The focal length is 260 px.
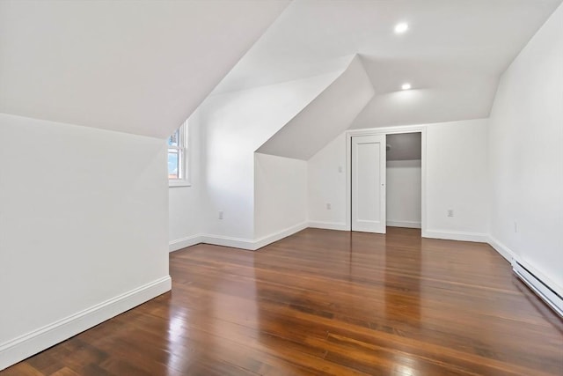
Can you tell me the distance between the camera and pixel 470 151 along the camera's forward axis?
13.2ft

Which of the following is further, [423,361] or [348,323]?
[348,323]

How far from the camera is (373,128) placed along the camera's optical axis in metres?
4.70

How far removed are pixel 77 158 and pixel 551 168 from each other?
136 inches

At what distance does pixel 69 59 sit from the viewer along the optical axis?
129 centimetres

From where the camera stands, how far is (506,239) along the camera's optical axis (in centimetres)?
313

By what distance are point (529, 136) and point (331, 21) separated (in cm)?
216

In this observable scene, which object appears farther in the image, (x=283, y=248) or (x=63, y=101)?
(x=283, y=248)

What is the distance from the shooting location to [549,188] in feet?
6.84

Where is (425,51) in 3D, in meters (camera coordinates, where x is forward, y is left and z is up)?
(2.61, -1.45, 1.37)

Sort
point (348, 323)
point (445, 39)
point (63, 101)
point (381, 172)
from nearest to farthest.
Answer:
point (63, 101) → point (348, 323) → point (445, 39) → point (381, 172)

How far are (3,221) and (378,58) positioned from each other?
10.8 feet

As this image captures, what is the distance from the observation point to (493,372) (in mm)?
1288

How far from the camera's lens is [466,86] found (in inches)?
134

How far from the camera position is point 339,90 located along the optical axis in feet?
10.7

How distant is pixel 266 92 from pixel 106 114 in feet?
6.93

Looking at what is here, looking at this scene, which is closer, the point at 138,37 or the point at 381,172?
the point at 138,37

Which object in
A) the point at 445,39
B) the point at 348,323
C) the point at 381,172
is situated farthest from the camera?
the point at 381,172

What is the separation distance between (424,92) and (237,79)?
2.61 m

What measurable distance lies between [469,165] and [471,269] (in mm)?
1976

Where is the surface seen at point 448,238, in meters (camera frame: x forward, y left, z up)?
(4.16, -2.68, -0.80)

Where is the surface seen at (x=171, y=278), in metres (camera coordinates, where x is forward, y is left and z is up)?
(2.53, 1.07, -0.89)

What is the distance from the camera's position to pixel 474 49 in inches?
101
